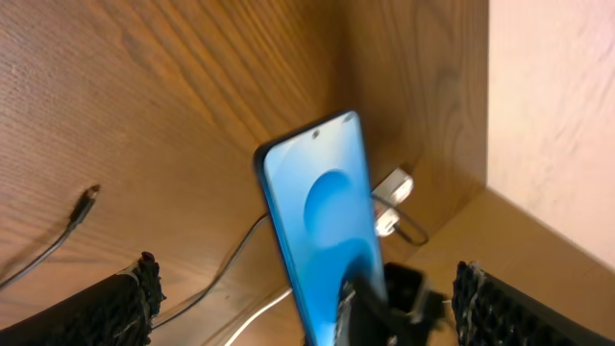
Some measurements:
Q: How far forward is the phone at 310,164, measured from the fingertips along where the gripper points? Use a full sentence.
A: The forward distance from the fingertips along the gripper's axis to the phone at 310,164 is 7.5 cm.
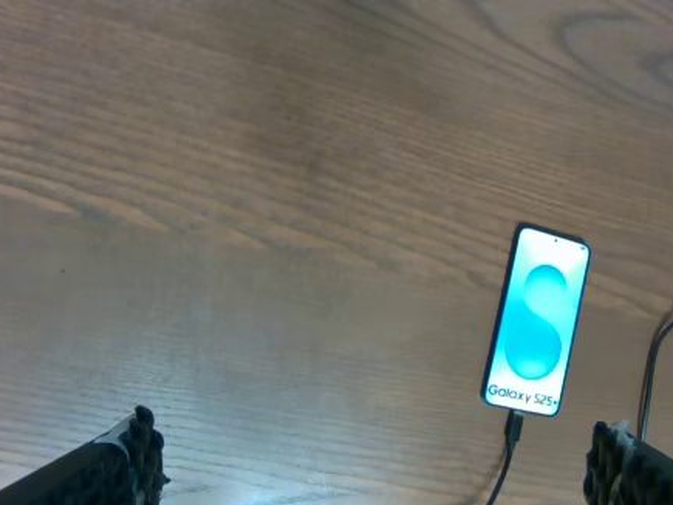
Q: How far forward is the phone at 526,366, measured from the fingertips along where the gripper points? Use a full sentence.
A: The forward distance from the fingertips along the gripper's axis to the phone at 526,366 is 29.0 cm.
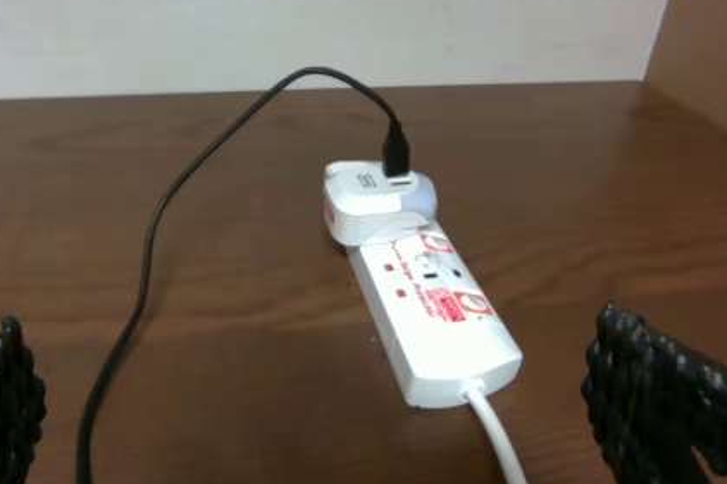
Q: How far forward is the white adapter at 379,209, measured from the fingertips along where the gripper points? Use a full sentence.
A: The forward distance from the fingertips along the gripper's axis to the white adapter at 379,209 is 23.1 cm.
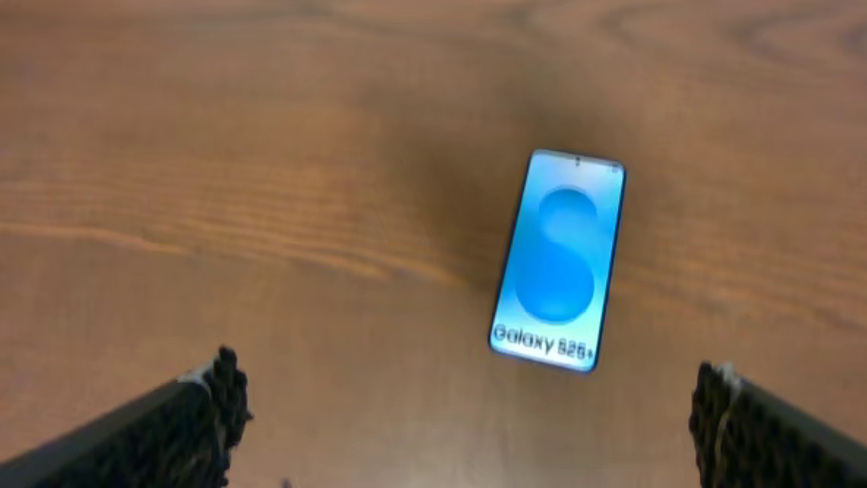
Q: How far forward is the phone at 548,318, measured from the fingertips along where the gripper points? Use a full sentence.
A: The forward distance from the fingertips along the gripper's axis to the phone at 548,318 is 19.5 cm.
